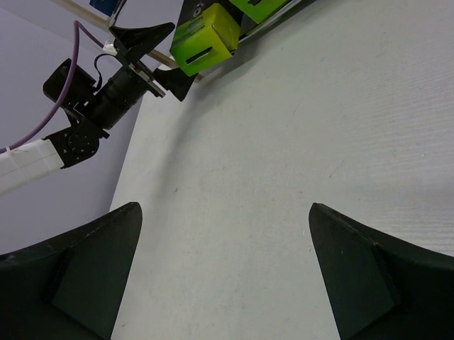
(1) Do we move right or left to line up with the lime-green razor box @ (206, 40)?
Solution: Left.
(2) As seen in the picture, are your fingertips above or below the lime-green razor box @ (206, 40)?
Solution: Below.
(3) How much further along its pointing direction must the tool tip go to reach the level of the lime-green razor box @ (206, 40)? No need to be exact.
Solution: Approx. 32cm.
